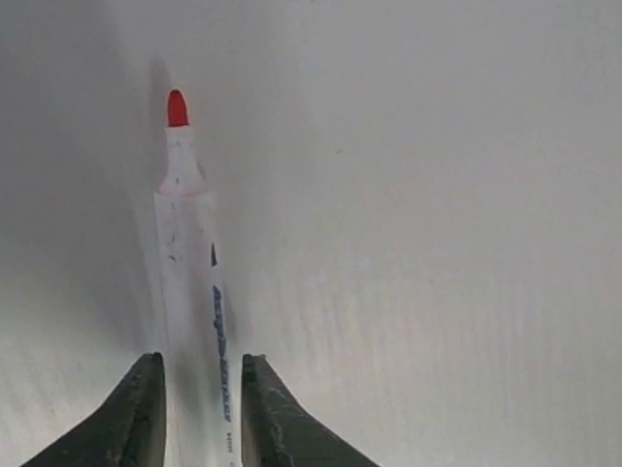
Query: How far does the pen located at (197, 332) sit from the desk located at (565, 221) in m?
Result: Looks like 0.09 metres.
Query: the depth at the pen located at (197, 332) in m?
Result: Looks like 0.15 metres.
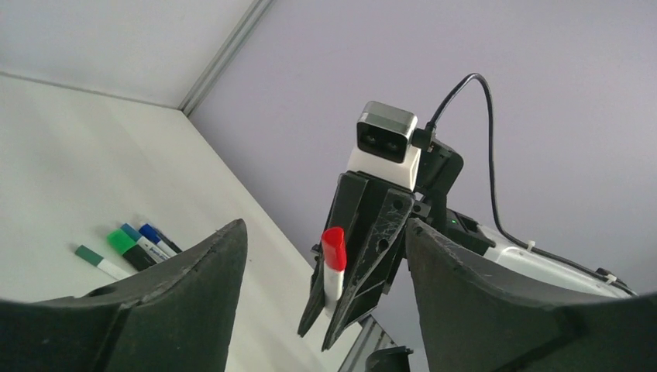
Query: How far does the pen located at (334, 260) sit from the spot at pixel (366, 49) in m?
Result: Looks like 0.67 metres.
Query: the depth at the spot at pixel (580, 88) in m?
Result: Looks like 0.63 metres.
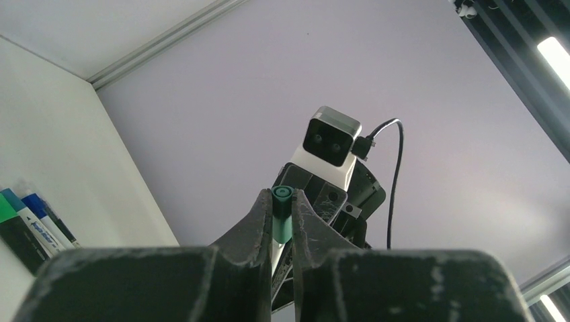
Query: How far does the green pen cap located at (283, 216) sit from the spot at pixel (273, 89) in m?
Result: Looks like 0.70 metres.
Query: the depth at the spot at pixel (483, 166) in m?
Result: Looks like 0.73 metres.
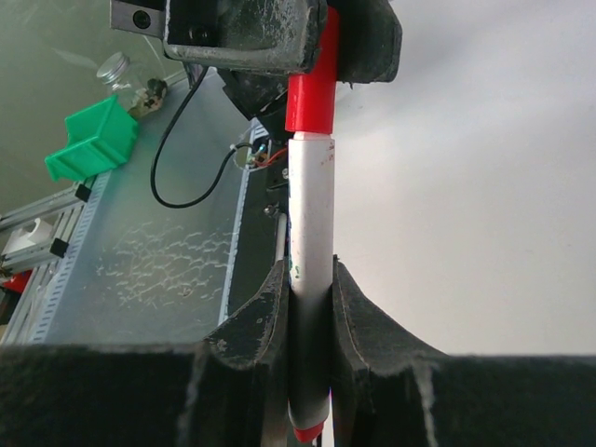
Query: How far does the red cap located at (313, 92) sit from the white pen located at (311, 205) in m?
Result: Looks like 0.03 metres.
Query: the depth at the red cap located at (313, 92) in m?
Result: Looks like 0.10 metres.
